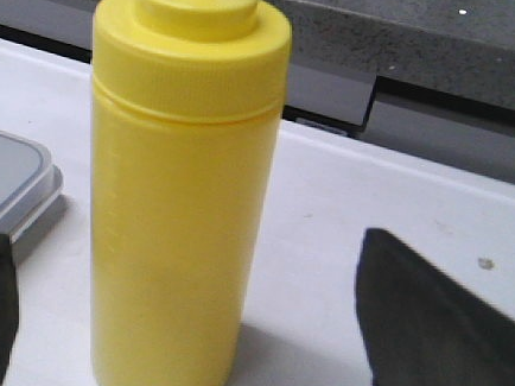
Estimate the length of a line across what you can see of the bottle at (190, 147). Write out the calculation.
Real span: about 5.6 cm
Edge pixels: (93, 146), (273, 148)
Apparent span = sqrt((273 - 93)^2 + (148 - 146)^2) = 180 px
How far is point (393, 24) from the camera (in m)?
0.38
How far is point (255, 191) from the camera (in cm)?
18.7
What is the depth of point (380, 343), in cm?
10.3
